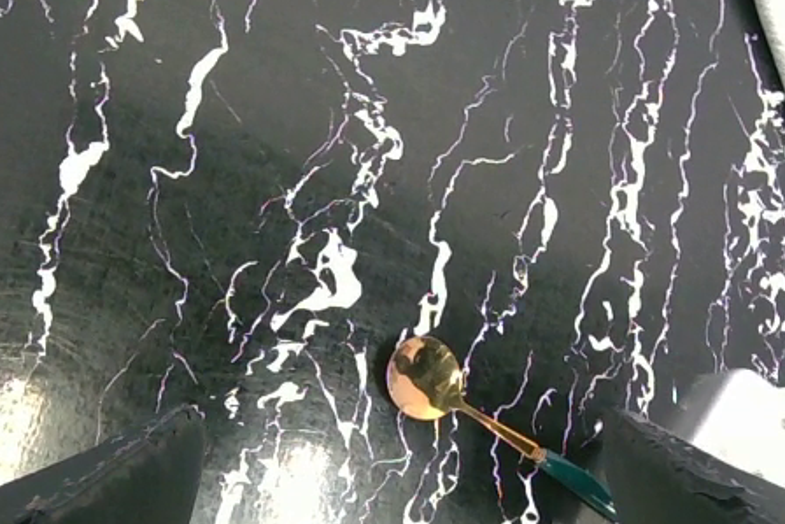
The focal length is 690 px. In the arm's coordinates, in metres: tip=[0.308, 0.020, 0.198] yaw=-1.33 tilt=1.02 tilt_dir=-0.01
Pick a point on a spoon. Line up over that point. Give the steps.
Spoon: pixel (423, 370)
Spot straight below the gripper: (260, 413)
Gap right in the picture ≈ 0.074 m
Gap up in the picture ≈ 0.022 m
Picture right, in the arm's axes = (cos(yaw), sin(yaw)) = (cos(-1.33), sin(-1.33)) = (0.238, -0.971)
Picture up, in the arm's axes = (-sin(yaw), cos(yaw)) = (0.971, 0.238)
Move = gap right × picture right + gap up × picture up = 0.074 × (0.238, -0.971) + 0.022 × (0.971, 0.238) = (0.039, -0.067) m
New position = tip + move = (0.308, 0.020) + (0.039, -0.067) = (0.347, -0.047) m
Length of the move = √(0.039² + (-0.067)²) = 0.078 m
Lined up to begin with (within 0.02 m)? 0.078 ≥ 0.02, so no
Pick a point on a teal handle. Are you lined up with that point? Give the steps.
Teal handle: pixel (575, 477)
Spot straight below the gripper: (260, 413)
Gap right in the picture ≈ 0.170 m
Gap up in the picture ≈ -0.033 m
Picture right, in the arm's axes = (cos(yaw), sin(yaw)) = (cos(-1.33), sin(-1.33)) = (0.238, -0.971)
Picture up, in the arm's axes = (-sin(yaw), cos(yaw)) = (0.971, 0.238)
Move = gap right × picture right + gap up × picture up = 0.170 × (0.238, -0.971) + (-0.033) × (0.971, 0.238) = (0.008, -0.173) m
New position = tip + move = (0.308, 0.020) + (0.008, -0.173) = (0.316, -0.153) m
Length of the move = √(0.008² + (-0.173)²) = 0.173 m
Lined up (within 0.02 m)? 0.173 ≥ 0.02, so no
